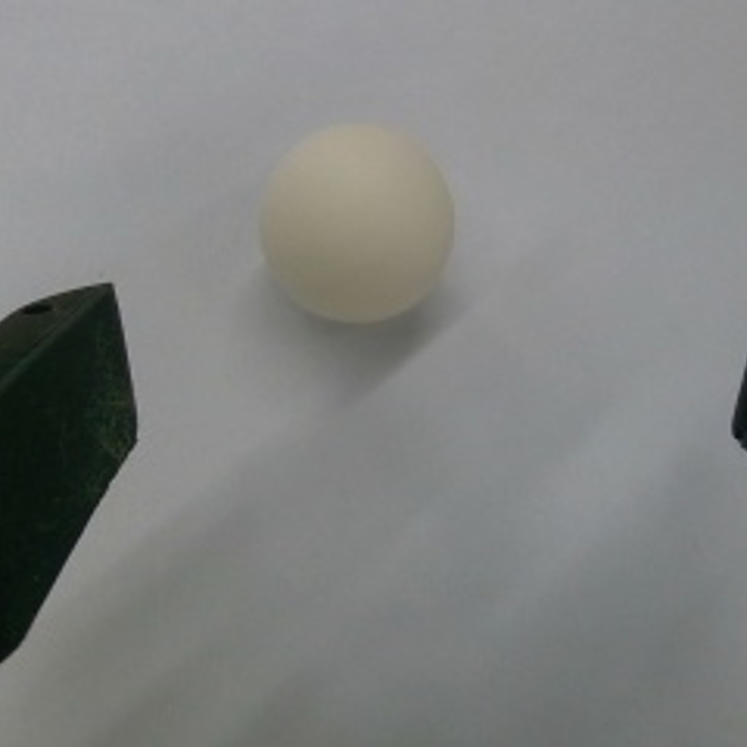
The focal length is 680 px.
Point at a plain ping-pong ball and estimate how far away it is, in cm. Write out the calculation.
Position in the image: (356, 219)
Opposite edges: (357, 126), (357, 322)
Size in the image = 322 - 126 = 196 px
Real size ≈ 3.7 cm
Distance = focal length * real size / size in the image = 680 * 3.7 / 196 = 12.8 cm
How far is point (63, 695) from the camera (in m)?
0.121
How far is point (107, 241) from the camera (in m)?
0.156
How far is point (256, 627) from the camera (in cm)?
12.7
